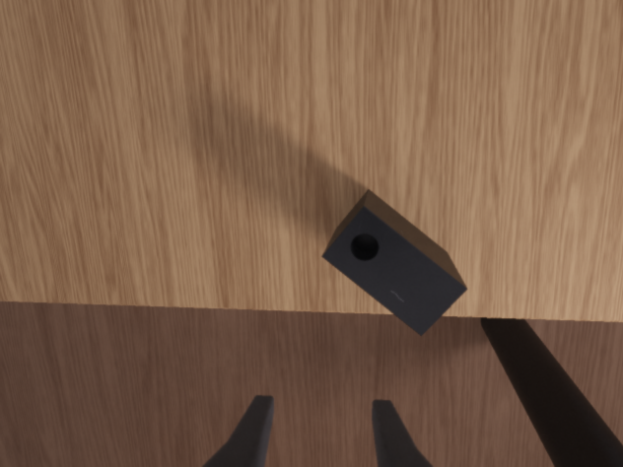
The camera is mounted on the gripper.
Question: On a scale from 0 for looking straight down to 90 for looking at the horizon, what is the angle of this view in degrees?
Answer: 16

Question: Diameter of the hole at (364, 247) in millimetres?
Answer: 15

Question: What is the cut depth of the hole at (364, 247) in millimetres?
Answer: 18

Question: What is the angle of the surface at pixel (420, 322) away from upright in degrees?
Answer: 90

